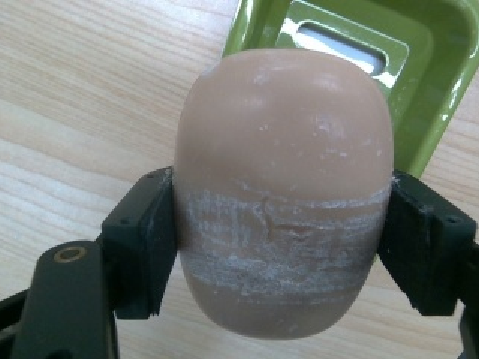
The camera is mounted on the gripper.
1. For the shortest reach from an image edge to the green soap dish at (x=413, y=41), should the arm enter from the left or right edge?
right
2. Suppose someone pokes the green soap dish at (x=413, y=41) so it slides right in the picture; does it go away from the centre or toward the centre of the frame?
away from the centre
